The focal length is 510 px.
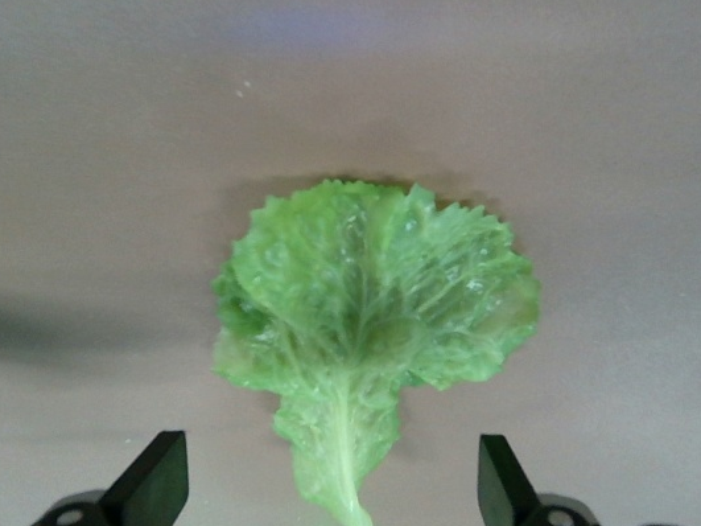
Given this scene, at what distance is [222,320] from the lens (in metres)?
0.201

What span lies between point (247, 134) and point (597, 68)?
0.101 m

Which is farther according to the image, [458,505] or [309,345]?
[458,505]

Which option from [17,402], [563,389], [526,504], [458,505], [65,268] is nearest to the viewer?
[526,504]

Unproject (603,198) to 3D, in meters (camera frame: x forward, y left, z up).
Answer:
(0.159, -0.081, 0.020)

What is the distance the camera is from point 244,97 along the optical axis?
5.80 inches

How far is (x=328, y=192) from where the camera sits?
0.155 meters

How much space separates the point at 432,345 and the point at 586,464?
0.474ft

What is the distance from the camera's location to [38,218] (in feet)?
0.597

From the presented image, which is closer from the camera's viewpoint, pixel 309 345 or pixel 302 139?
pixel 302 139

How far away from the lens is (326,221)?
0.514ft

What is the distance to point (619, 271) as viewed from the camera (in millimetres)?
176

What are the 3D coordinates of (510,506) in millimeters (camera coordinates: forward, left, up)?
(114, -36, -55)

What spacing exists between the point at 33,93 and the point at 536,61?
0.144 meters

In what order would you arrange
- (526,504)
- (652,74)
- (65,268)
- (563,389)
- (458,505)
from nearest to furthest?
(526,504) < (652,74) < (65,268) < (563,389) < (458,505)

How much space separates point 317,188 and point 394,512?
229 millimetres

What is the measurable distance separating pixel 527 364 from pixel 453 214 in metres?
0.091

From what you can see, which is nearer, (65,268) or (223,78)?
(223,78)

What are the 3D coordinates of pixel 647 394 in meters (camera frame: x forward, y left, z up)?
(0.218, -0.130, -0.058)

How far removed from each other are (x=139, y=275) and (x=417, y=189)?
11.2cm

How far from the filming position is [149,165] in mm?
164

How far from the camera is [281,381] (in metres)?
0.195

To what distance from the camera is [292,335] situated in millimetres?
179
